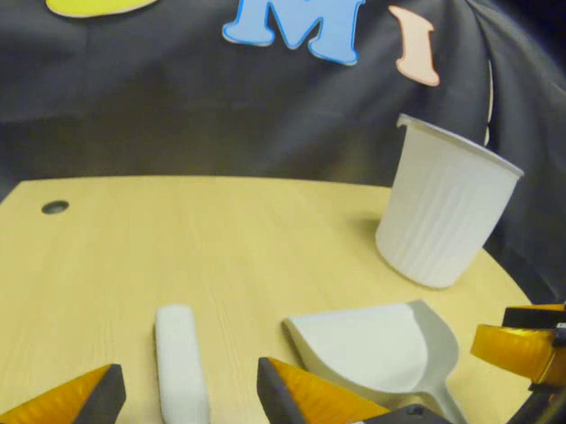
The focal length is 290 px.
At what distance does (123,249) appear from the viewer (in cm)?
39.6

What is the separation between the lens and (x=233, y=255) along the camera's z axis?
17.66 inches

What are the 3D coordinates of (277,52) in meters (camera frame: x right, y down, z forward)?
(0.022, -0.425, 0.592)

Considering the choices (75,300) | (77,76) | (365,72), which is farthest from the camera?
(365,72)

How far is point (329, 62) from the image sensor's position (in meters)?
0.641

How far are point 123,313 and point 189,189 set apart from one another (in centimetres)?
38.5

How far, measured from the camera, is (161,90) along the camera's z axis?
55.4 centimetres

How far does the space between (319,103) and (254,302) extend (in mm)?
571

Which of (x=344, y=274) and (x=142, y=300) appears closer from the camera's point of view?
(x=142, y=300)

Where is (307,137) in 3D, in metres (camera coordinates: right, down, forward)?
(0.074, -0.219, 0.736)

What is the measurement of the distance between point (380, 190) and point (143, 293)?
763 mm

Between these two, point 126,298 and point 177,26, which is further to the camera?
point 177,26

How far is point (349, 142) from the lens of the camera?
785 mm

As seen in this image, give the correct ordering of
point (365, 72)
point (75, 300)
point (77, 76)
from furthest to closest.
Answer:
point (365, 72)
point (77, 76)
point (75, 300)

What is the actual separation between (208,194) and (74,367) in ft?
1.556

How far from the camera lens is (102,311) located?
289 millimetres

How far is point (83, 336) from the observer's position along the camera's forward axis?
0.810 feet

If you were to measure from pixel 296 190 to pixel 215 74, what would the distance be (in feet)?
1.207

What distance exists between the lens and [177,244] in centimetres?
43.9

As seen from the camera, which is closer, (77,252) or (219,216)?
(77,252)

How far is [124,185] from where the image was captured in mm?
590

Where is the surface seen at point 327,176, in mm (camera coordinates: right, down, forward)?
(132, -114, 824)

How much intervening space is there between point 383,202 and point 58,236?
789mm
